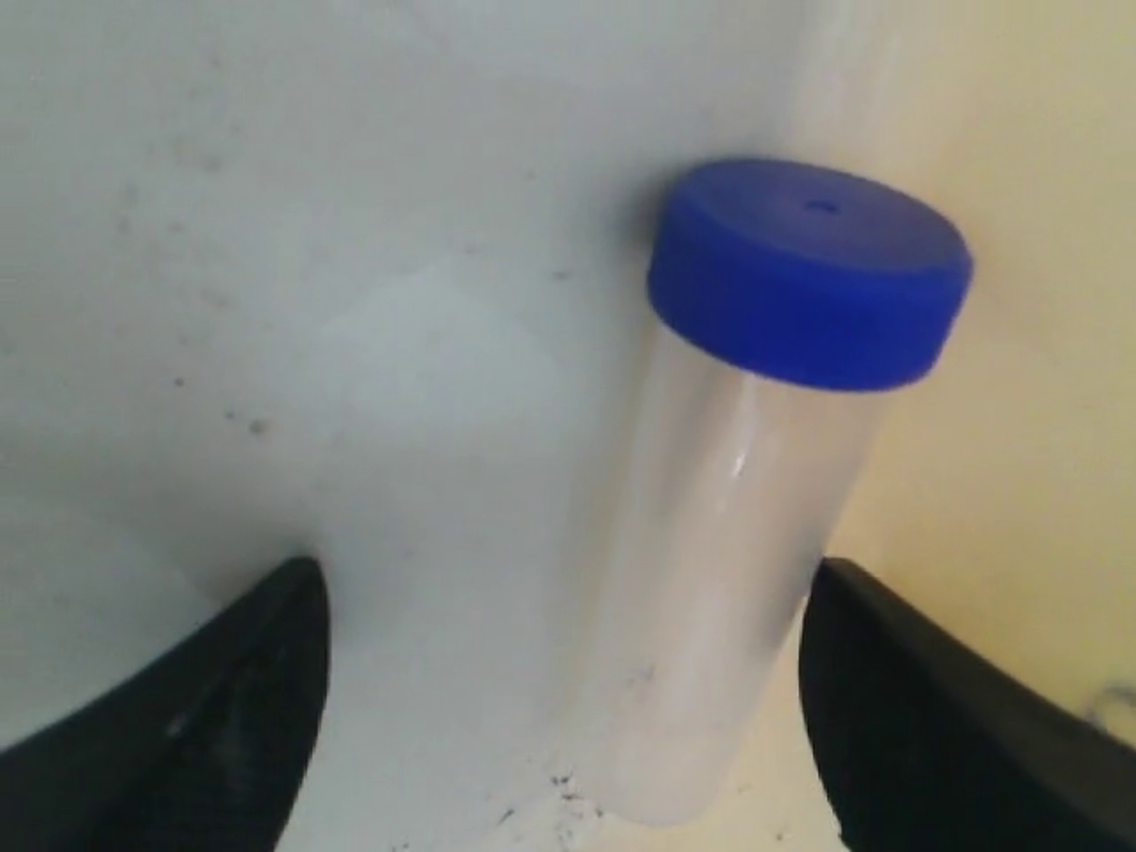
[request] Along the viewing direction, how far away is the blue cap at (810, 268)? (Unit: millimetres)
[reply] 84
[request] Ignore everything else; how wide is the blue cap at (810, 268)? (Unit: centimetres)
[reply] 3.2
